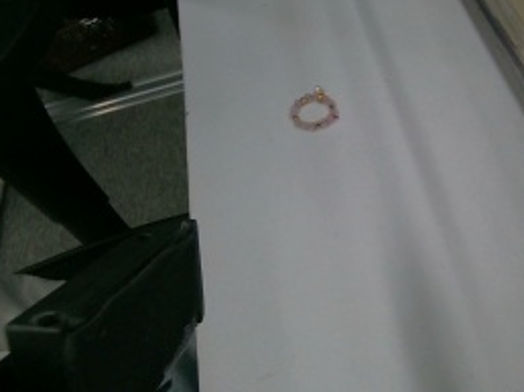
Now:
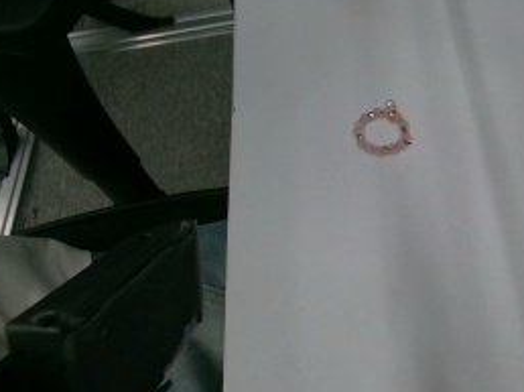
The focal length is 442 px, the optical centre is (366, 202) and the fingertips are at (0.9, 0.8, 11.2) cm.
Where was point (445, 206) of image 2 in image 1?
[372, 160]
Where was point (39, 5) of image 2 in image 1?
[7, 43]
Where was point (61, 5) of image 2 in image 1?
[27, 42]
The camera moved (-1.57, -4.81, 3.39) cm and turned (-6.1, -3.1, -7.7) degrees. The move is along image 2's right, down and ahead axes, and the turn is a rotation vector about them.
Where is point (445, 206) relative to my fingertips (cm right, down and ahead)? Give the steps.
Match in image 1: (372, 160)
Lens distortion: small
Corrected for the turn = (372, 160) rotated by (6.1, 3.1, 7.7) degrees = (405, 115)
Parallax in y = 115 - 206 = -91 px
Pixels from centre = 115 - 202 = -87 px
Depth = (focal length * move down - pixels from centre * move ahead) / parallax = (442 * (-4.81) - (-87) * 3.39) / (-91) = (-2126.02 - (-294.93)) / (-91) = -1831.09 / (-91) = 20.1 cm
Right of the camera = (x - centre x) * depth / focal length = (445 - 366) * 20.1 / 442 = 3.6 cm
Down from the camera = (y - centre y) * depth / focal length = (206 - 202) * 20.1 / 442 = 0.2 cm
Offset = (right, down, depth) - fingertips = (3.6, 0.2, 20.1) - (0.9, 0.8, 11.2) = (2.7, -0.6, 8.9) cm
Between the fingers? no
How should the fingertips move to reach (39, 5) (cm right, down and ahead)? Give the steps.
Match in image 1: (7, 43)
Lens distortion: small
Corrected for the turn = (7, 43) rotated by (6.1, 3.1, 7.7) degrees = (56, -51)
Parallax in y = -51 - 5 = -56 px
Pixels from centre = -51 - 202 = -253 px
Depth = (focal length * move down - pixels from centre * move ahead) / parallax = (442 * (-4.81) - (-253) * 3.39) / (-56) = (-2126.02 - (-857.67)) / (-56) = -1268.35 / (-56) = 22.6 cm
Right of the camera ~ -16.8 cm
Down from the camera ~ -10.3 cm
Offset = (right, down, depth) - fingertips = (-16.8, -10.3, 22.6) - (0.9, 0.8, 11.2) = (-17.7, -11.1, 11.4) cm
Between the fingers? no
